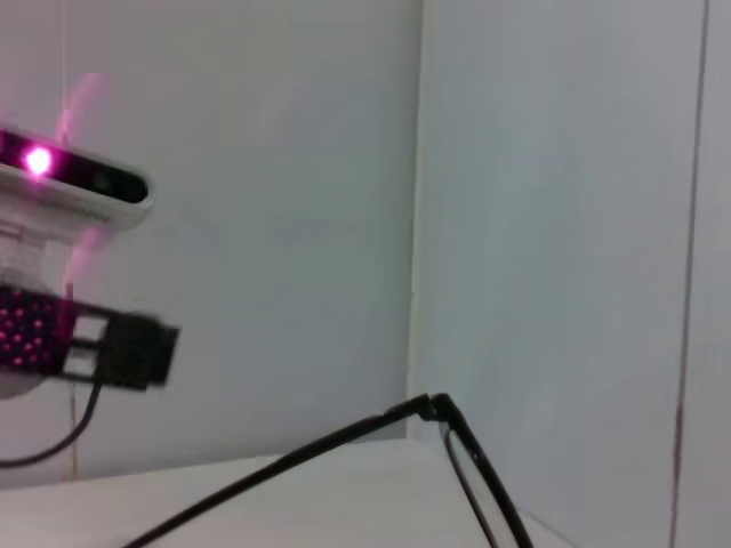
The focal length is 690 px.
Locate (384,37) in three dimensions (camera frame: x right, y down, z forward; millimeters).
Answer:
(13, -281, 817)

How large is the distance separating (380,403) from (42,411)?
385 mm

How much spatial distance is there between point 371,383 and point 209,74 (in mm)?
408

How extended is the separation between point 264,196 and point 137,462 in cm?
31.6

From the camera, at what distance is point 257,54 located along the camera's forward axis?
748mm

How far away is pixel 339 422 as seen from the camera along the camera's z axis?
2.791ft

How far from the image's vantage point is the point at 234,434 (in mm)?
786

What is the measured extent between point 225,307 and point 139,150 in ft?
0.614

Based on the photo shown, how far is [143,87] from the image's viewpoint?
693 millimetres

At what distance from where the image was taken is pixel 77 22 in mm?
658

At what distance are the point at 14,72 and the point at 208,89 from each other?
0.588 feet

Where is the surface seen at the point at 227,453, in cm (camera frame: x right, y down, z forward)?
(-16.4, 20.2, 78.5)

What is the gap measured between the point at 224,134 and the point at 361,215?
0.613 ft

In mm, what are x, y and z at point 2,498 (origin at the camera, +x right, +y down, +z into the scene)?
(-363, 219, 684)

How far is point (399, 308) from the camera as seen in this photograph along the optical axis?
87.0 cm

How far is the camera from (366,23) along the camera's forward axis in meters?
0.805

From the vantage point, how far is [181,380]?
2.456 ft

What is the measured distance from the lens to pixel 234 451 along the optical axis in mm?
788
